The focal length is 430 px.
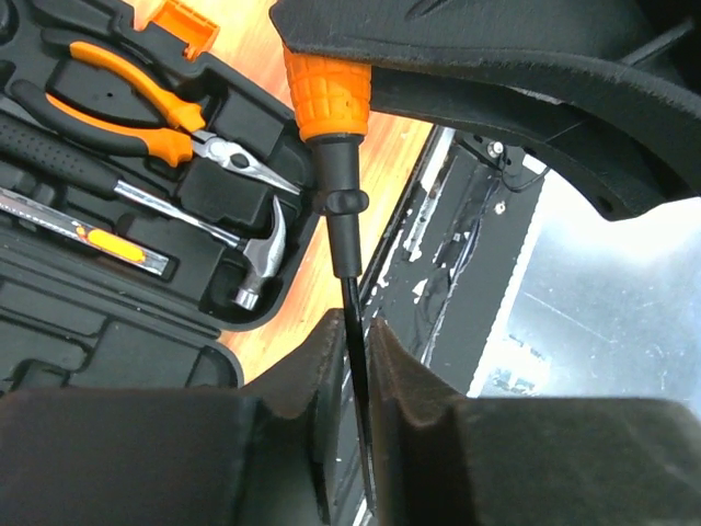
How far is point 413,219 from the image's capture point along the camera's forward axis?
0.348 meters

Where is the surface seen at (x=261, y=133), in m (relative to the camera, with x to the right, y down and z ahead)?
(-0.061, -0.085, 0.272)

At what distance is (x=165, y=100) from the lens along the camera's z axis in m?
0.251

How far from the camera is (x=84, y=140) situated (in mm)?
236

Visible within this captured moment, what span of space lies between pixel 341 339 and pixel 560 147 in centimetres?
8.9

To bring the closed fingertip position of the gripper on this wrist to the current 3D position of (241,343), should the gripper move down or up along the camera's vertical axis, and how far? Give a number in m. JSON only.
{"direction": "down", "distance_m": 0.033}

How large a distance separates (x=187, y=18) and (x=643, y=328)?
0.510 metres

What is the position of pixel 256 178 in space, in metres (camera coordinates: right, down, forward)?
(-0.065, -0.057, 0.277)

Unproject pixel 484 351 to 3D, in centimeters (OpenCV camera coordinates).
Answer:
(11.0, 7.2, 36.7)

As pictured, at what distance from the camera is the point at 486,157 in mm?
372

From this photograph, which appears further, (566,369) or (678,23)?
(566,369)

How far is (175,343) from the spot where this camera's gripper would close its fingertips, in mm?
156

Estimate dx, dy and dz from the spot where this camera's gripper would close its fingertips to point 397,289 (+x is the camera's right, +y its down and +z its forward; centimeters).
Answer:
(3.2, 0.0, 19.0)

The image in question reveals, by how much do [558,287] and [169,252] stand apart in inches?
13.48

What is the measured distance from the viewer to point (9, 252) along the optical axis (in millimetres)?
215

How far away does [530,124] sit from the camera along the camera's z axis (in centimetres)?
13.2

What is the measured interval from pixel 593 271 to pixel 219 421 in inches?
18.42

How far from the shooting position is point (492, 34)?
100mm

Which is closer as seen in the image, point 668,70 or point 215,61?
point 668,70

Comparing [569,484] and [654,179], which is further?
[654,179]

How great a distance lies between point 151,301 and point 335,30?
191 millimetres

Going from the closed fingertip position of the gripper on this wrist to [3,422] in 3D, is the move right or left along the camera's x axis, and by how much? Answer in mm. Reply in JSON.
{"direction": "left", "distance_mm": 26}

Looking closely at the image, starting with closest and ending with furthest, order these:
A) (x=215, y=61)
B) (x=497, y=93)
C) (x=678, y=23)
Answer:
(x=678, y=23) → (x=497, y=93) → (x=215, y=61)

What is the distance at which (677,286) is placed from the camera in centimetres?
48.4

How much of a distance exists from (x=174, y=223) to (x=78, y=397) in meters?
0.236

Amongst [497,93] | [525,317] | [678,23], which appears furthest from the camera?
[525,317]

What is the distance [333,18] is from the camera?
4.14 inches
